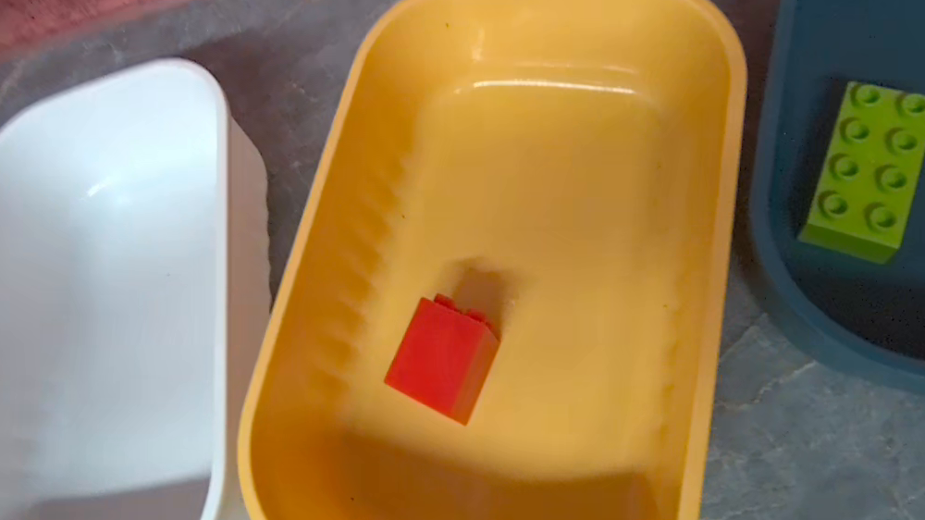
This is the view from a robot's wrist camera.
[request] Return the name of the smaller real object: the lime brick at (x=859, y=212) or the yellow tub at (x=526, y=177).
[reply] lime brick
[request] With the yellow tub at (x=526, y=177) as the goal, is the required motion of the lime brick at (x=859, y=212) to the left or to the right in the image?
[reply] left
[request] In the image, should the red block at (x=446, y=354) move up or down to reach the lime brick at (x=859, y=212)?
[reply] up
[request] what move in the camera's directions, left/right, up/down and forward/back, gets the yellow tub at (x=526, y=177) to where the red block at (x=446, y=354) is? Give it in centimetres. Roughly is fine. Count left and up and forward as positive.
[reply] +4, -7, -5
